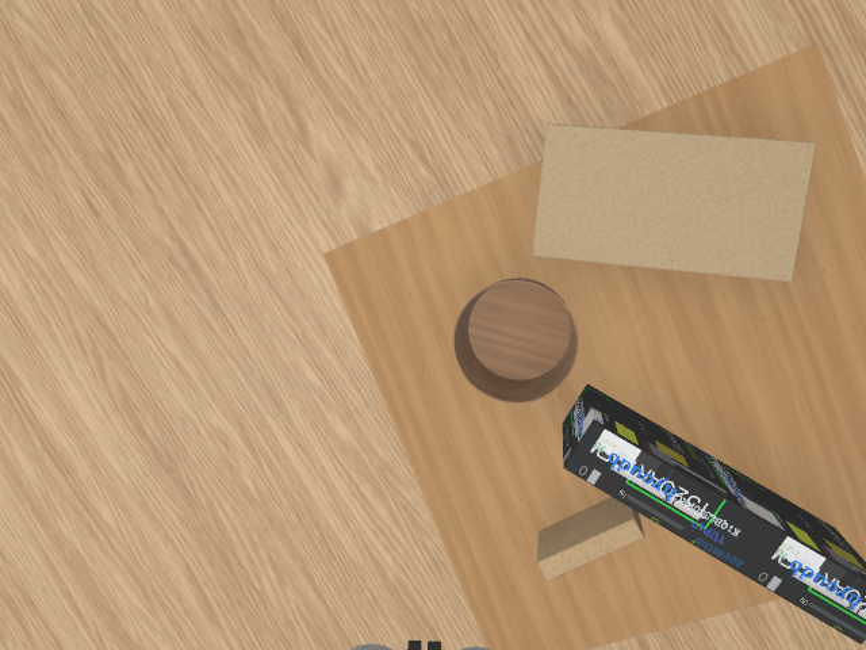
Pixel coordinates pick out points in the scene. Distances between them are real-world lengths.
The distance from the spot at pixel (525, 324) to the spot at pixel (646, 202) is 108 millimetres.
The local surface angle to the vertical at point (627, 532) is 89 degrees.
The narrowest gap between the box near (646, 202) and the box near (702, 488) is 81 millimetres.
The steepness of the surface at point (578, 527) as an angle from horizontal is 90 degrees.
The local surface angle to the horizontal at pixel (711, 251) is 0 degrees.
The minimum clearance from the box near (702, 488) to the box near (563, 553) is 17 millimetres.
